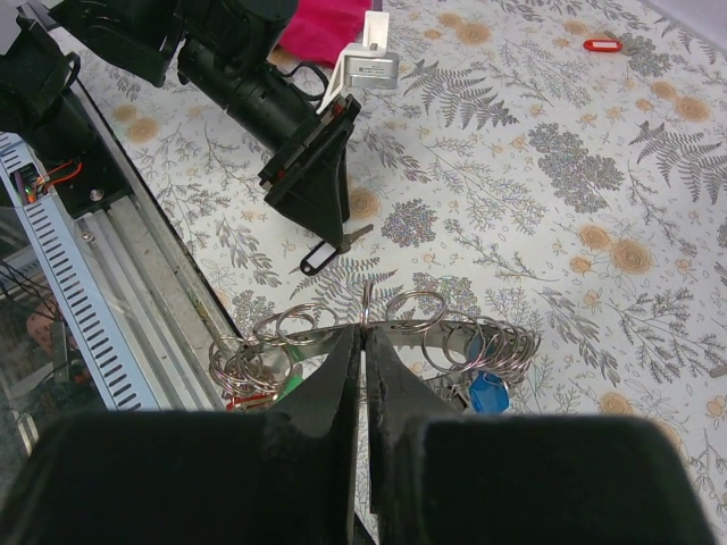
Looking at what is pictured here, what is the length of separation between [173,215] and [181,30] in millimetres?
214

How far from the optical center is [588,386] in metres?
0.405

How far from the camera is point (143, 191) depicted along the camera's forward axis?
505 millimetres

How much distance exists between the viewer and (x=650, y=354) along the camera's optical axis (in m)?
0.416

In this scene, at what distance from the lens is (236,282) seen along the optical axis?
0.455m

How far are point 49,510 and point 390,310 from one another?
0.411 meters

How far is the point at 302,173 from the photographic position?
1.241 feet

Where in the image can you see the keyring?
(367, 303)

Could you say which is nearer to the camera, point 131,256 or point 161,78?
point 161,78

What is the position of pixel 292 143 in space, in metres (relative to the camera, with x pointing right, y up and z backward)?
(-0.061, 0.109, -0.362)

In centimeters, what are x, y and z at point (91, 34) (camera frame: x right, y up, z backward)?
(-19.9, 17.5, -31.6)

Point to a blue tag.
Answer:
[485, 392]

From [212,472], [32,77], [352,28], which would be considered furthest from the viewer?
[352,28]

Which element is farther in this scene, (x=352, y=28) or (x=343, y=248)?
(x=352, y=28)

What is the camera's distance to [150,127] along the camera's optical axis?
0.542 m

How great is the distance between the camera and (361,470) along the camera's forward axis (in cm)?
9.8

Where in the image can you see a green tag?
(289, 380)

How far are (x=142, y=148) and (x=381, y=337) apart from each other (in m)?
0.516

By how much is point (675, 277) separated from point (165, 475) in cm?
52.9

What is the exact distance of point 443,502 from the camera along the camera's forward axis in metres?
0.030
